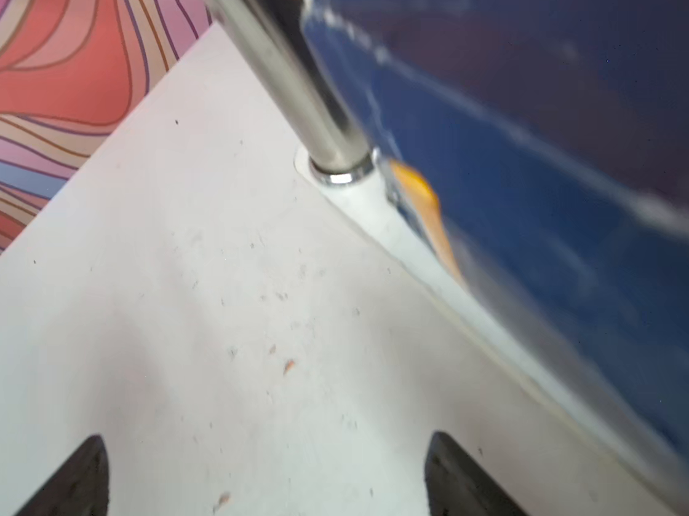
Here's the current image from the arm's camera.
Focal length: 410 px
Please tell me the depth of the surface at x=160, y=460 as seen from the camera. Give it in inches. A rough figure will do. About 8 in.
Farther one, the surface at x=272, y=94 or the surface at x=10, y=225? The surface at x=10, y=225.
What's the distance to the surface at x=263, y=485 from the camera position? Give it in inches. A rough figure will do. About 7 in.
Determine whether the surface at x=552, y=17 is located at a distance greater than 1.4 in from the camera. Yes.
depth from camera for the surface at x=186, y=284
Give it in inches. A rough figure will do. About 10 in.
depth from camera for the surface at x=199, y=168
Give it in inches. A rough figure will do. About 11 in.
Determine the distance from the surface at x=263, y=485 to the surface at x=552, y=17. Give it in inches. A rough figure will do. About 7 in.
